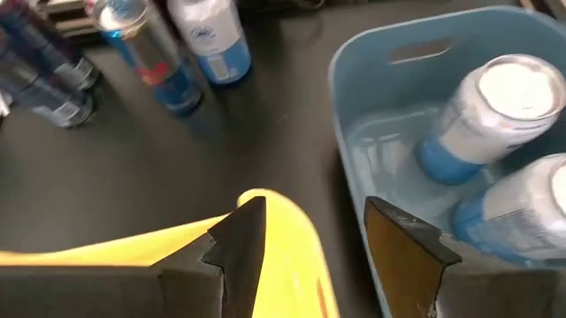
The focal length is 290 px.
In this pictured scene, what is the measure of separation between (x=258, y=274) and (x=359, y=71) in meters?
0.220

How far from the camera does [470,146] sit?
228 millimetres

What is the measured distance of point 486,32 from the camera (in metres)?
0.245

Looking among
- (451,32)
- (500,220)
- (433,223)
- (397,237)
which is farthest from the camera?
(433,223)

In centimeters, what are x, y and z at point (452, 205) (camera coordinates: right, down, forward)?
(16.7, 4.6, 29.1)

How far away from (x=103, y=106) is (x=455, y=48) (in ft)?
1.367

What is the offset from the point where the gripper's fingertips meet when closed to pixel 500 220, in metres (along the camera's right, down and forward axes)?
(0.145, 0.025, 0.098)

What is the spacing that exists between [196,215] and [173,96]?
5.50 inches

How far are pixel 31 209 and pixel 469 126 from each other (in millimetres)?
457

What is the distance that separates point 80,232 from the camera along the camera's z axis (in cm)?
31.6

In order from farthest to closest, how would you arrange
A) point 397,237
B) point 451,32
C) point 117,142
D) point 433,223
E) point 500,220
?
point 117,142 > point 433,223 > point 451,32 > point 500,220 > point 397,237

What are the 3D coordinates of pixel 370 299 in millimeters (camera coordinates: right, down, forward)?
(78, 129, 267)

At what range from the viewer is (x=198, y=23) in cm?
28.9

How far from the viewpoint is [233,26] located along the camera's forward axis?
316 mm

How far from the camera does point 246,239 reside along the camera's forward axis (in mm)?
74

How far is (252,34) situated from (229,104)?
0.397ft

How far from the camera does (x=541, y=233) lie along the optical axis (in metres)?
0.180

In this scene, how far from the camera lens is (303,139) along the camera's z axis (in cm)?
33.9

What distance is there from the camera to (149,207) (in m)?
0.321

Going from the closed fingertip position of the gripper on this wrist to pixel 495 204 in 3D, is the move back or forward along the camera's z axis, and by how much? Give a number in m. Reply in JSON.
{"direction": "forward", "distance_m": 0.104}

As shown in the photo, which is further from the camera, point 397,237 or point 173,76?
point 173,76

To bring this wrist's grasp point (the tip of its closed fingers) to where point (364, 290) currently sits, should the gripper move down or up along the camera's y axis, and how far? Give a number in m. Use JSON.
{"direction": "down", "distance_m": 0.104}

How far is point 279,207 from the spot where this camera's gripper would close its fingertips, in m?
0.086

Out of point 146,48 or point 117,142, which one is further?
point 117,142

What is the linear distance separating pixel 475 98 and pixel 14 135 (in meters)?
0.522

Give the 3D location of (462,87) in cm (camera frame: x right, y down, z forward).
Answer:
(13.4, -5.6, 21.9)

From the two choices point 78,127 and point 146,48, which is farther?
point 78,127
